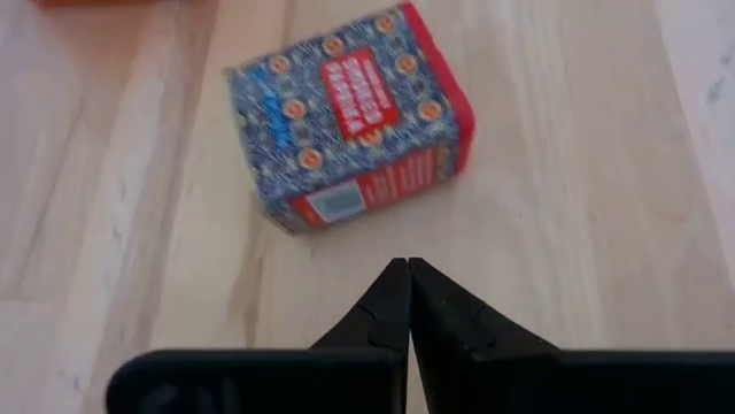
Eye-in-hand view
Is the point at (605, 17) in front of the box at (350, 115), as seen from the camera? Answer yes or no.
No
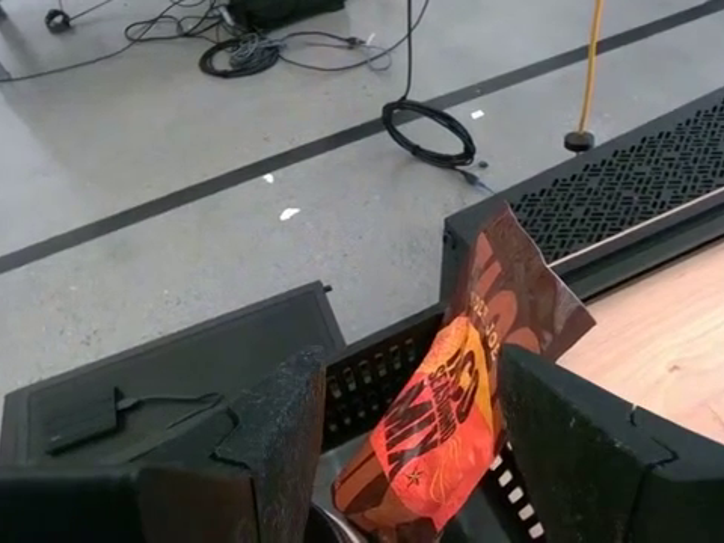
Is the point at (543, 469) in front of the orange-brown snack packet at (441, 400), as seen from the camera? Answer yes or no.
Yes
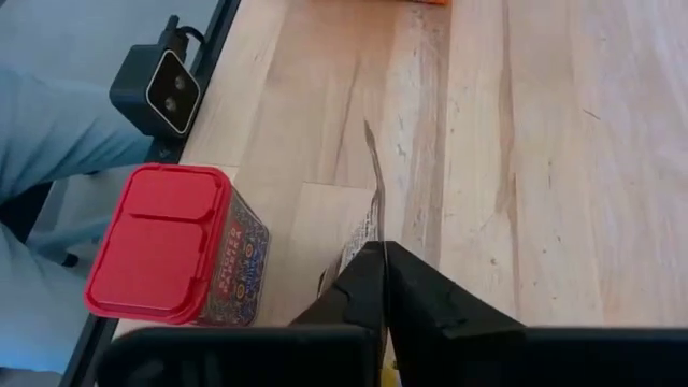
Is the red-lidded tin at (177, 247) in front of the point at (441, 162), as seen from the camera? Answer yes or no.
Yes
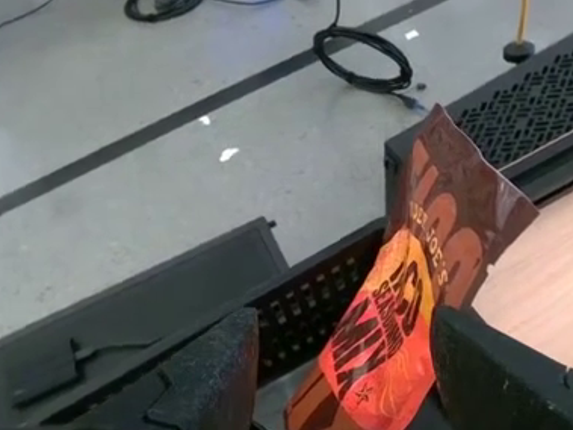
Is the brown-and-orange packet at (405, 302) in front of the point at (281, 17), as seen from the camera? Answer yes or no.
Yes
